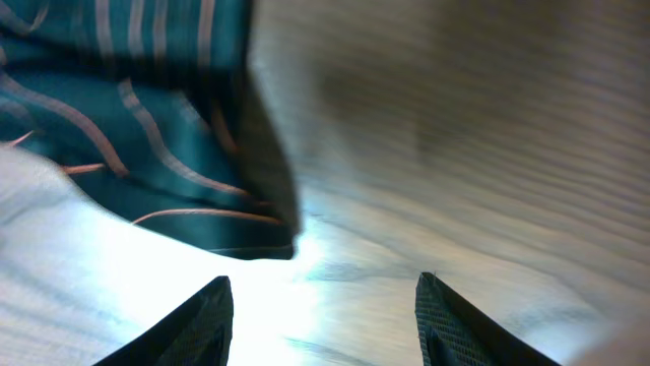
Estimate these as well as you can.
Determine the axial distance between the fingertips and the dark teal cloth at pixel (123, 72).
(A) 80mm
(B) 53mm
B
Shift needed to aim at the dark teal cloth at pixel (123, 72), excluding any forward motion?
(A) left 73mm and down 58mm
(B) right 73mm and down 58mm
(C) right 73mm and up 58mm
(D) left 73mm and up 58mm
D
